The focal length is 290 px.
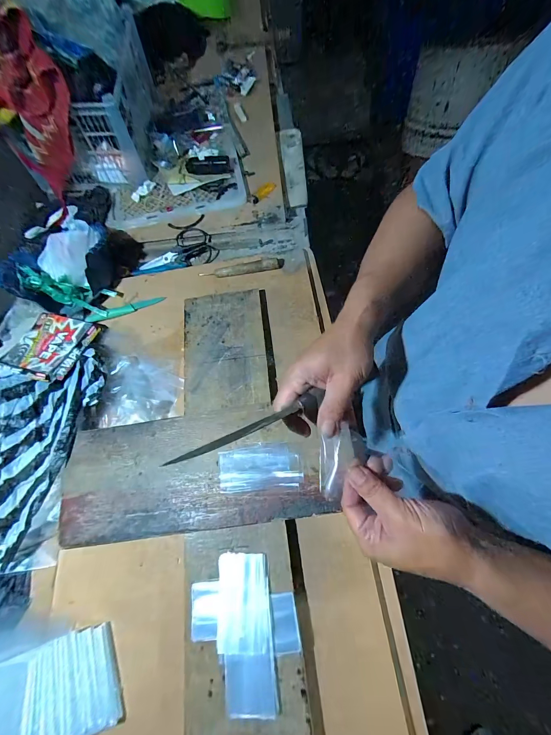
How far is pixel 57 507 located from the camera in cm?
48.7

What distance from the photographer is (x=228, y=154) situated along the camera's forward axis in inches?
29.89

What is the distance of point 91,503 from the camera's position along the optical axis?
462 millimetres

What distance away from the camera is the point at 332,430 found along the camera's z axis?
0.28 meters

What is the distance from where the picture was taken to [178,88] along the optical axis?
31.68 inches

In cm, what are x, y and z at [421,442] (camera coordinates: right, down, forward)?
(16.0, 8.3, 32.1)

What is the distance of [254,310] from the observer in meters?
0.60

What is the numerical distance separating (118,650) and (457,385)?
591mm

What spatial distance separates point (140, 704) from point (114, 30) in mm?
1331

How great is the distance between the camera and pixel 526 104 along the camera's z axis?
0.20m

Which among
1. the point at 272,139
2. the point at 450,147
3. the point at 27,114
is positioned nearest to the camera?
the point at 450,147

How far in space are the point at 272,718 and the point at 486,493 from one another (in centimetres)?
38.9

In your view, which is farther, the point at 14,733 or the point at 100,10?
the point at 100,10

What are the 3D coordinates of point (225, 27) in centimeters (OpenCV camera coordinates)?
(-18.8, -127.1, 108.2)

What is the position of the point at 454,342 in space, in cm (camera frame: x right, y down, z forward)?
(16.8, -2.4, 27.3)

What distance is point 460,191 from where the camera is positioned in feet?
0.93

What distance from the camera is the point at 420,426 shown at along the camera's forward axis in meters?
0.32

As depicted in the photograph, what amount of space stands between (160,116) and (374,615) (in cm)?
124.1

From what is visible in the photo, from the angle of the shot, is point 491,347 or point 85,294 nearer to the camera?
point 491,347

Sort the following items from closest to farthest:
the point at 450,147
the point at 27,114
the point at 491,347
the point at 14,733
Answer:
the point at 491,347 → the point at 450,147 → the point at 14,733 → the point at 27,114

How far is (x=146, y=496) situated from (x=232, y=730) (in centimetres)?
30.8

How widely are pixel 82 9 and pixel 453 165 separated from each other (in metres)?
0.95

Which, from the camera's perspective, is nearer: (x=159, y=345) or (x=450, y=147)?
(x=450, y=147)
